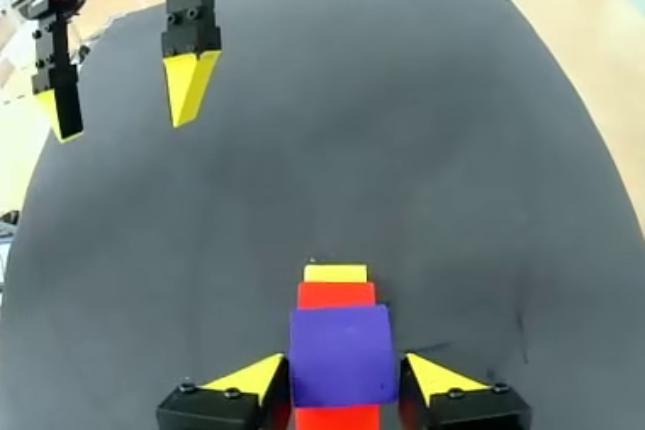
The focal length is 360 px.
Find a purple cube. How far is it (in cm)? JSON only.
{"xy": [343, 367], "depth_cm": 9.2}
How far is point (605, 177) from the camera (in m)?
0.316
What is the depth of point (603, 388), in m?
0.225
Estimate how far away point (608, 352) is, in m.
0.238
